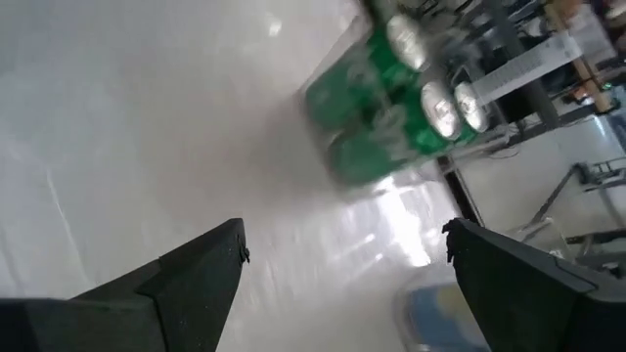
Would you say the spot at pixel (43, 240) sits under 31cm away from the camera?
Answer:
yes
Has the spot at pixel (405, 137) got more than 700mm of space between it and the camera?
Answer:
no
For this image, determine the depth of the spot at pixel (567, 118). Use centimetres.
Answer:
From the viewpoint of this photo, the spot at pixel (567, 118) is 255.9cm away.
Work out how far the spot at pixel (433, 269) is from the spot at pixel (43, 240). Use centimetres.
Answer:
The segment joining the spot at pixel (433, 269) and the spot at pixel (43, 240) has a length of 39.1cm.
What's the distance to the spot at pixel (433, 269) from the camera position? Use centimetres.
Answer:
The spot at pixel (433, 269) appears at a camera distance of 40.8cm.
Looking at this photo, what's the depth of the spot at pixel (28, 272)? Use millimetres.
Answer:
In this image, the depth of the spot at pixel (28, 272) is roughly 181mm.
